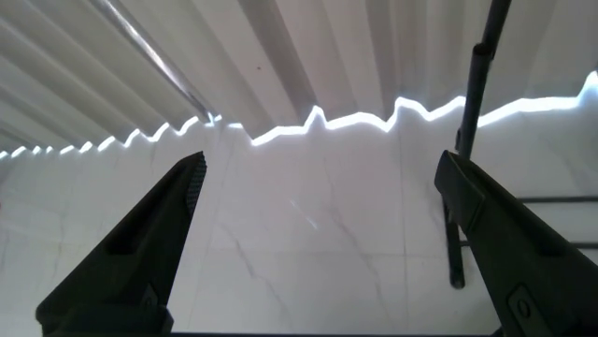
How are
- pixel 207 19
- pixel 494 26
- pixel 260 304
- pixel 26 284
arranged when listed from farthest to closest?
1. pixel 26 284
2. pixel 260 304
3. pixel 207 19
4. pixel 494 26

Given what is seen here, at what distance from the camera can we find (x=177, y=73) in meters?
1.26

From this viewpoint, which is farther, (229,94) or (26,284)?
(26,284)

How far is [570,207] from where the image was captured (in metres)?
0.94

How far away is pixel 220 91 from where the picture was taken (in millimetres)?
1159

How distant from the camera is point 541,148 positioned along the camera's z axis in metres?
1.02

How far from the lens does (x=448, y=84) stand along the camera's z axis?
1075 millimetres

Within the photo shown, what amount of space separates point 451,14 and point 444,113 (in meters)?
0.40

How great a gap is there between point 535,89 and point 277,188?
0.99 m

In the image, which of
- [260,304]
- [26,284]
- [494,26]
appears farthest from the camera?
[26,284]

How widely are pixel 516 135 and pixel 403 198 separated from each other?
17.88 inches

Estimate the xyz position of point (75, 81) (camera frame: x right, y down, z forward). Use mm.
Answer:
(-963, -391, 1294)

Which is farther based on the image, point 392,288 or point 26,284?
point 26,284

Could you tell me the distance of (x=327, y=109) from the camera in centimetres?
121.8

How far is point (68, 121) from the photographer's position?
4.990ft

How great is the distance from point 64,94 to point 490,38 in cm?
163.5

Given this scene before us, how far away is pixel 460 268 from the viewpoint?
925 mm

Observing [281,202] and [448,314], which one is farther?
[281,202]

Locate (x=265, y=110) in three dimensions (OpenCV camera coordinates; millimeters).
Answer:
(-132, -251, 1250)

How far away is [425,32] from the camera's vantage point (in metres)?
0.91

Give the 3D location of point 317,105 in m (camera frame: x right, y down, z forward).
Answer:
(0.079, -0.276, 1.260)

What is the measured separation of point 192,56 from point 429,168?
919 mm

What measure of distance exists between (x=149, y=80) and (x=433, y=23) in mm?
1137
